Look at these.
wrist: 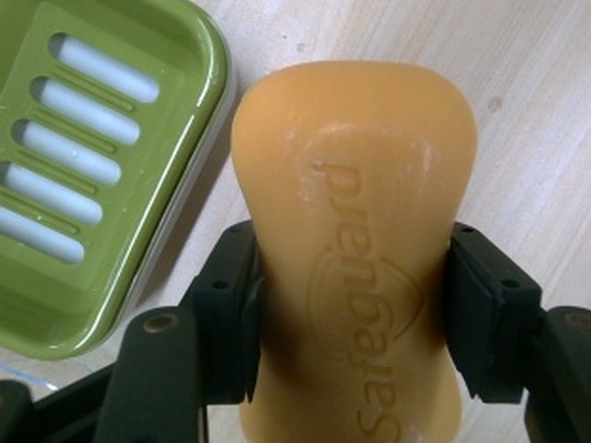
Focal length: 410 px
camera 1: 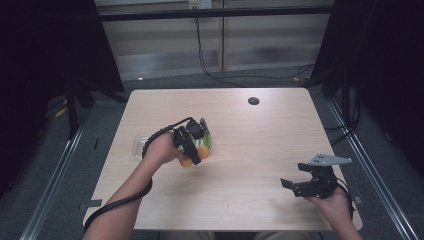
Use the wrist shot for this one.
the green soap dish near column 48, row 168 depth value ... 16 cm
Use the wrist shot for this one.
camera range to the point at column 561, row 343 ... 6 cm
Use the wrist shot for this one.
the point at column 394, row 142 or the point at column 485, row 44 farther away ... the point at column 485, row 44
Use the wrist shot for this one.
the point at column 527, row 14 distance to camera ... 17 cm
